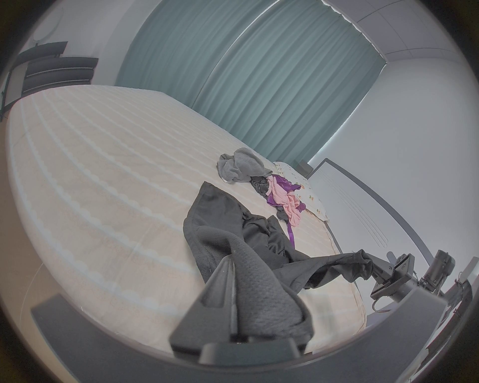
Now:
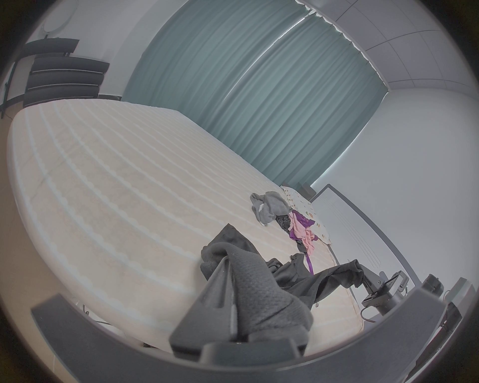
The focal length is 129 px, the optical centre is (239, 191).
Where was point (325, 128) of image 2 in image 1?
[320, 99]
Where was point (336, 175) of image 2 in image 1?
[335, 149]
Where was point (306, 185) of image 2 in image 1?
[303, 162]
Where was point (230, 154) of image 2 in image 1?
[212, 127]
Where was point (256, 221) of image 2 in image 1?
[219, 178]
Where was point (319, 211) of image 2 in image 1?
[316, 187]
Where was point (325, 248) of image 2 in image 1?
[321, 225]
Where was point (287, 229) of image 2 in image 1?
[265, 193]
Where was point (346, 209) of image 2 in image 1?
[345, 182]
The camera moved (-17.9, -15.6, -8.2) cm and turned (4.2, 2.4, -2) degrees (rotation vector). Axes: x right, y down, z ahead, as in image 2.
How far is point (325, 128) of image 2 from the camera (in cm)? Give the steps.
Same point in image 1: (320, 99)
Lens distortion: too large to triangulate
Depth ~ 143.4 cm
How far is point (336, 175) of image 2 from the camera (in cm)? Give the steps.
Same point in image 1: (335, 149)
Lens distortion: too large to triangulate
Depth ~ 142.2 cm
